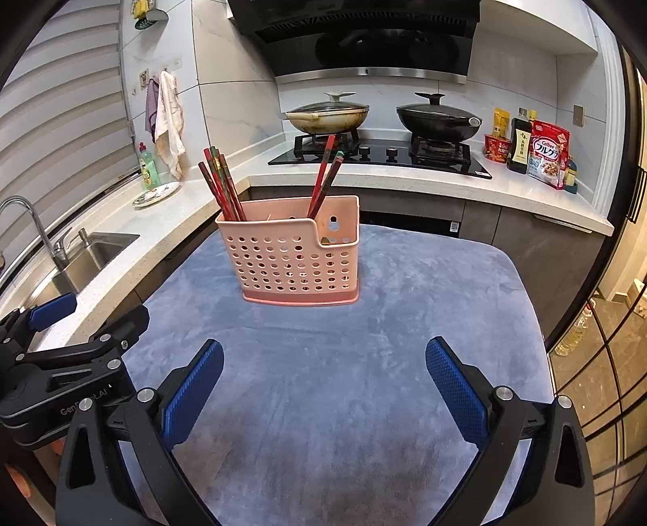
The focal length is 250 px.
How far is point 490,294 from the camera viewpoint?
356 millimetres

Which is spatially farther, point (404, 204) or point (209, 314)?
point (404, 204)

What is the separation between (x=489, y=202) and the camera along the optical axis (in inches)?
22.67

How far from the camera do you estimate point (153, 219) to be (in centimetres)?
58.2

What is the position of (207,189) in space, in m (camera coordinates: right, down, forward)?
(-0.367, -0.256, 0.694)

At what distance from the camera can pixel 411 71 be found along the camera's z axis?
30.52 inches

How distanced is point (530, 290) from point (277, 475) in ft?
3.19

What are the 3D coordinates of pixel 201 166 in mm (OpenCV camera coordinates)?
(-170, -146, 295)

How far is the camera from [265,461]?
0.20 metres

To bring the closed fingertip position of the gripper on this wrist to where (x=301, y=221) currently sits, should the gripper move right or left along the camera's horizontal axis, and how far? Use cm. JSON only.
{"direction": "left", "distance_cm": 2.8}

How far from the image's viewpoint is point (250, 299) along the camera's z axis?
390 millimetres

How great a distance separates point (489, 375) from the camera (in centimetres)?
25.3

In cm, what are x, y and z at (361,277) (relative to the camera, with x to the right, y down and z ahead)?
(6.1, 1.0, 41.7)

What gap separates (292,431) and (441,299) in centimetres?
28.5

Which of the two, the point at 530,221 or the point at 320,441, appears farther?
the point at 530,221

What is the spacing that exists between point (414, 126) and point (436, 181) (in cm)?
28.1

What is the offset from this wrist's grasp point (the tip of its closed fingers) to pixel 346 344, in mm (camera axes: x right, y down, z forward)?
(27, 59, 190)

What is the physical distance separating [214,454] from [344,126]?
3.127 ft

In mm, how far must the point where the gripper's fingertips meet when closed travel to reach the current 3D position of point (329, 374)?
181

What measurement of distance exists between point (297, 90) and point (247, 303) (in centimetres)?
115.5

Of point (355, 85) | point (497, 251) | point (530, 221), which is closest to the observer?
point (497, 251)

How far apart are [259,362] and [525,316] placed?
41.7cm

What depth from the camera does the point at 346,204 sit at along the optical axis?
32.7 cm

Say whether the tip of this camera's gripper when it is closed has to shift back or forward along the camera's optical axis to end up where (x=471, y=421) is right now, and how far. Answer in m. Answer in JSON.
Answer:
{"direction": "back", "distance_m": 0.062}

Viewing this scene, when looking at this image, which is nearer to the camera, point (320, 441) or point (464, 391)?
point (464, 391)

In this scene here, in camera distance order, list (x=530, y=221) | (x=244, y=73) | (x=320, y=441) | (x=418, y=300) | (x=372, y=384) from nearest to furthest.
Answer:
1. (x=320, y=441)
2. (x=372, y=384)
3. (x=418, y=300)
4. (x=530, y=221)
5. (x=244, y=73)

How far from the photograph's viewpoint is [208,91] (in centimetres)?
62.8
